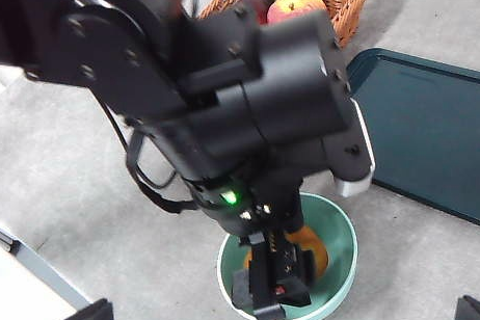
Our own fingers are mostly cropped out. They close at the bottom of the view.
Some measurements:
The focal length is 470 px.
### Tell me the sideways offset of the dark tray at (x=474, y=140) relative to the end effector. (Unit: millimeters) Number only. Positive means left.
-182

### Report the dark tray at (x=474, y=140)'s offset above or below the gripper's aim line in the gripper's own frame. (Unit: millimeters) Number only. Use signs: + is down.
38

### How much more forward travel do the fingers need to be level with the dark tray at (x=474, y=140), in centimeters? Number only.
33.8

